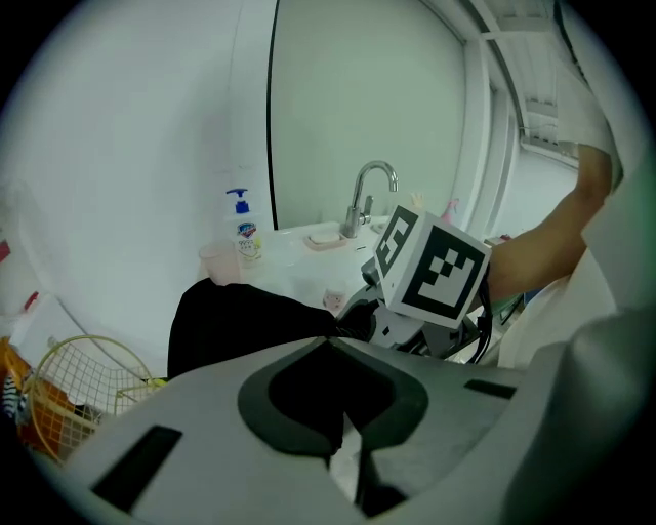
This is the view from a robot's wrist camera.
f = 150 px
Measured from the camera, the marker cube at x=436, y=267 is 3 inches away.
Out of the spot at x=408, y=175 and the spot at x=360, y=138, closest to the camera is the spot at x=360, y=138.
The spot at x=298, y=191 sits 23 inches from the camera.
The spot at x=461, y=243 sits 3 inches from the camera.
In camera coordinates, the spot at x=245, y=143 has a depth of 12 inches.
The vector from the spot at x=461, y=243 to the marker cube at x=436, y=267 has a length of 1 inch.
In the comparison between the spot at x=388, y=166 and the spot at x=413, y=333, the closer to the camera is the spot at x=413, y=333.
As the crow flies, the spot at x=388, y=166 to the spot at x=245, y=143 is 15 inches.
